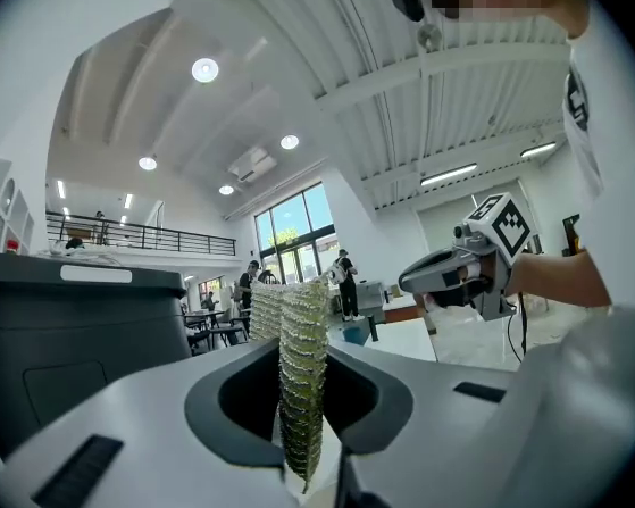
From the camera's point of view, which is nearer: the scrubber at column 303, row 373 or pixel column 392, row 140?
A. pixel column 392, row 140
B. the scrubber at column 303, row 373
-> B. the scrubber at column 303, row 373
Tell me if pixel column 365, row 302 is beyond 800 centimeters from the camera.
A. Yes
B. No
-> B. No
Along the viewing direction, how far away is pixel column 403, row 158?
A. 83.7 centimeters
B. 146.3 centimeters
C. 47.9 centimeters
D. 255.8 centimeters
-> D. 255.8 centimeters
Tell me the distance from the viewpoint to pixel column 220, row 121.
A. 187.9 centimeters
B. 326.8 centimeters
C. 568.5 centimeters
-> B. 326.8 centimeters
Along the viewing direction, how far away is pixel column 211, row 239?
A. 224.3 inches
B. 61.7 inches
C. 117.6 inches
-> A. 224.3 inches
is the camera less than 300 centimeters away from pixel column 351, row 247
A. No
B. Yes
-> A. No
